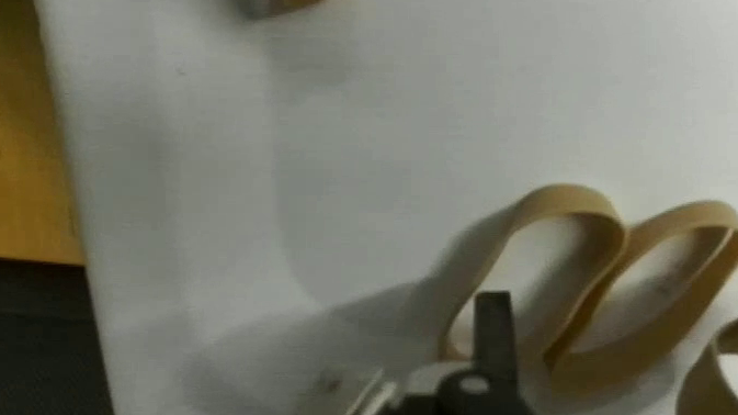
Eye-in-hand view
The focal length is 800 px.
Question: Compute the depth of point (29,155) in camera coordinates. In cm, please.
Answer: 35.8 cm

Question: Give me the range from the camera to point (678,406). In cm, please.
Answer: 17.1 cm

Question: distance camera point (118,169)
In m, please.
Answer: 0.181 m

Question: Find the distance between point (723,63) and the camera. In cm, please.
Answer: 15.7 cm

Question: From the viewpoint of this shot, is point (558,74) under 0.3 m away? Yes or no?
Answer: yes

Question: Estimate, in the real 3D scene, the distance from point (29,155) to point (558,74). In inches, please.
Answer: 10.4 in

